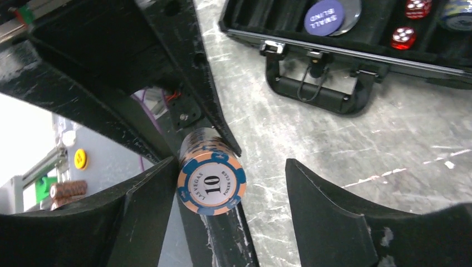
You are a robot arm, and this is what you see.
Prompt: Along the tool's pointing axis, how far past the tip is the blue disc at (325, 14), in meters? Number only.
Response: 0.227

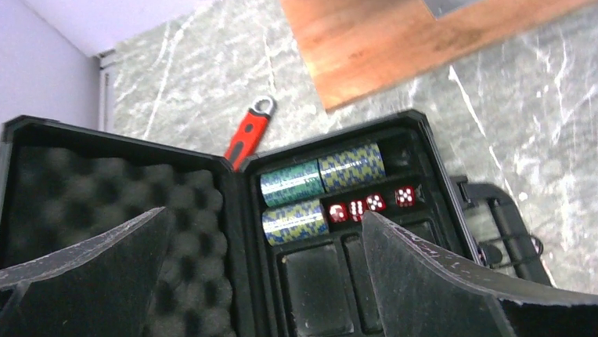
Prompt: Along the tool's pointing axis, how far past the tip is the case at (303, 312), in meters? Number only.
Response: 0.038

